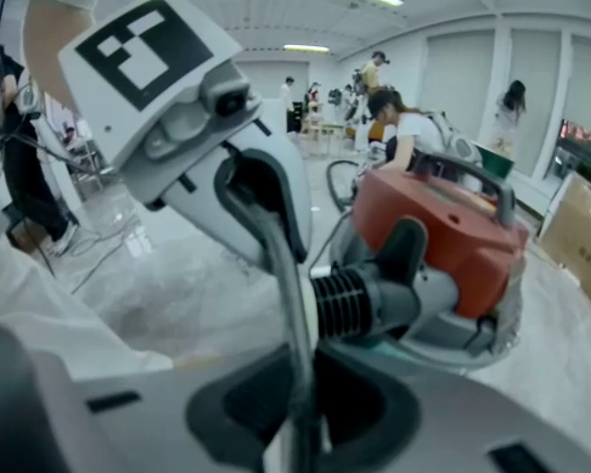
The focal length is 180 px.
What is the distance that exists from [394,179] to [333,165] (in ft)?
6.51

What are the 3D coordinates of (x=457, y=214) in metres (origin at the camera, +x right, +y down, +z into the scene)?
(0.135, -0.021, 0.121)

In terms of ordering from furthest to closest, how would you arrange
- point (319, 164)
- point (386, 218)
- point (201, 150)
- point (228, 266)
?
point (319, 164) > point (228, 266) > point (386, 218) > point (201, 150)

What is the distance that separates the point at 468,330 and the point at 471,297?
34mm

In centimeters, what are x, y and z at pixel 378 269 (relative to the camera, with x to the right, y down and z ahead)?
(6.4, 2.5, 13.0)

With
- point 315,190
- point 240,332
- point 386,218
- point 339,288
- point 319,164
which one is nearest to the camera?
point 339,288

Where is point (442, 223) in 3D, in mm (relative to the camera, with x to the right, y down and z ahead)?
(105, -12, 109)

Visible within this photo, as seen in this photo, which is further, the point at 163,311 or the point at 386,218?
the point at 163,311

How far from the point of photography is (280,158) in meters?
0.12

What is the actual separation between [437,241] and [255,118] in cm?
15.6

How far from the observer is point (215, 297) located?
57.6cm

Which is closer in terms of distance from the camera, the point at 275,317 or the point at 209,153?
the point at 209,153

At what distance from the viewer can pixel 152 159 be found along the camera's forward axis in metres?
0.09

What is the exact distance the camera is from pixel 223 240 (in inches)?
4.53

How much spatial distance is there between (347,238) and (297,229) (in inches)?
4.28

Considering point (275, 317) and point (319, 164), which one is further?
point (319, 164)

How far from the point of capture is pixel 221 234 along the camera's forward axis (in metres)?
0.11

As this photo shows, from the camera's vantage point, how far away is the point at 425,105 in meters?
2.58

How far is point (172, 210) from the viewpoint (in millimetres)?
789

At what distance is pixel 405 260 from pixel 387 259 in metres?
0.01

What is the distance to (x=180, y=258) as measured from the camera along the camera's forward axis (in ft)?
2.46

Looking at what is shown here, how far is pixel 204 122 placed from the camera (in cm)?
9.4

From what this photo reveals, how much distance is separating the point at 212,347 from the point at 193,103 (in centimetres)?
54.4
